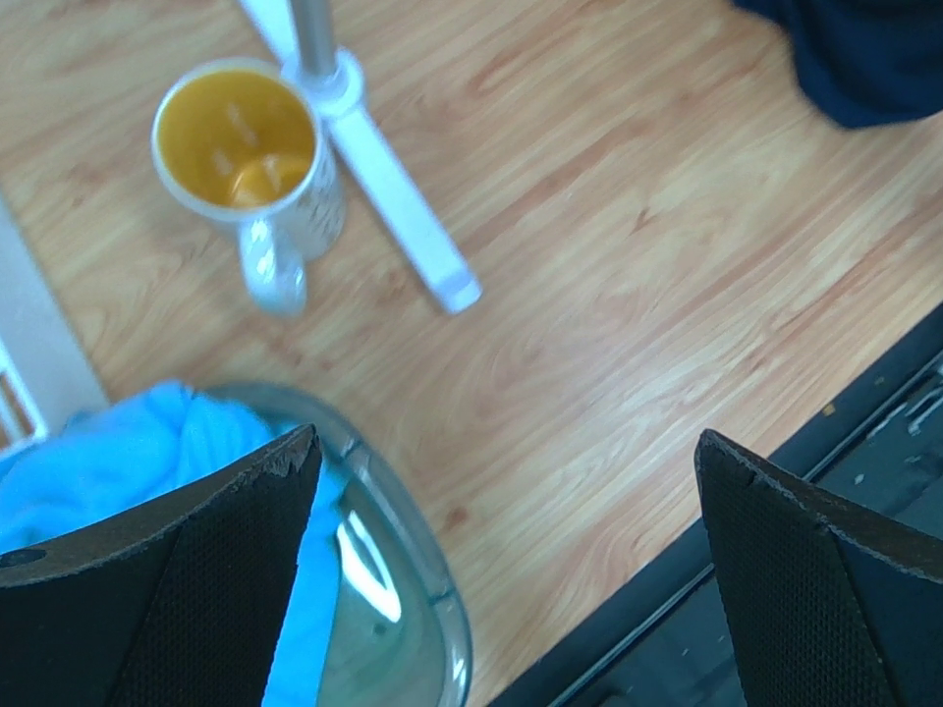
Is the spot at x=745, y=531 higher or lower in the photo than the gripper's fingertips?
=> The spot at x=745, y=531 is lower in the photo.
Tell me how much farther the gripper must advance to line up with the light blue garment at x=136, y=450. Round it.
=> Still 9 cm.
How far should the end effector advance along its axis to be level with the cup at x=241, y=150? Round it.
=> 28 cm or so.
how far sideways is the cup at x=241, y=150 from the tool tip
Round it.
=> 17 cm left.
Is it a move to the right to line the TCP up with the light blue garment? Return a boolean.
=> false
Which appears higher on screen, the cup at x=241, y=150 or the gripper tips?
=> The cup at x=241, y=150 is higher in the picture.
